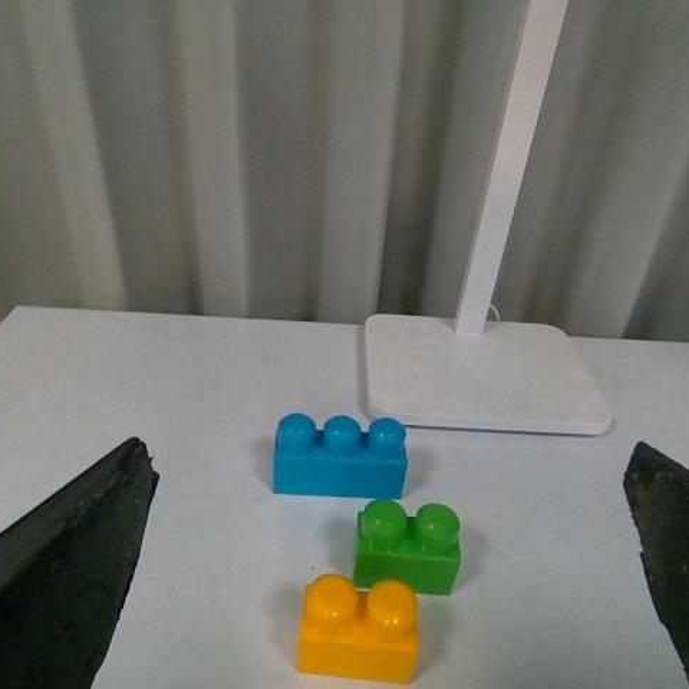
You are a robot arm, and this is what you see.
In the plane perpendicular to the gripper's axis, the tool must move to align with the whole block at pixel (338,460) by 0.00 m left and 0.20 m down.
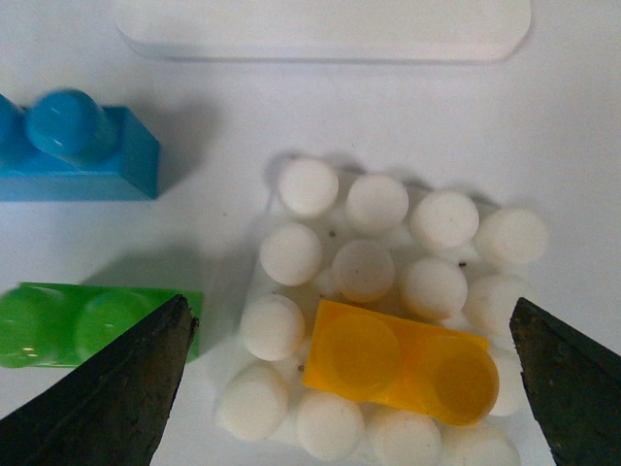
In the plane perpendicular to the gripper's axis, the tool must move to align with the yellow block at pixel (434,371) by 0.03 m right and 0.03 m down.
